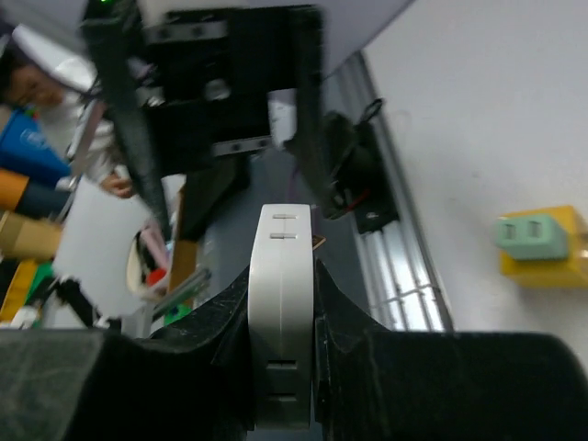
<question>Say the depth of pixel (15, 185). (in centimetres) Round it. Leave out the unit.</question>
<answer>221</answer>
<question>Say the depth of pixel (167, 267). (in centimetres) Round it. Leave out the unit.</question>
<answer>128</answer>
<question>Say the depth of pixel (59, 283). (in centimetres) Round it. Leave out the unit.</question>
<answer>92</answer>
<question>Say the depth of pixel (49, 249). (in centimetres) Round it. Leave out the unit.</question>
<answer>215</answer>
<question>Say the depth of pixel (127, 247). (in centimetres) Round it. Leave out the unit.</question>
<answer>161</answer>
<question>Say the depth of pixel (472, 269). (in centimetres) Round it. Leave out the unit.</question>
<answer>40</answer>
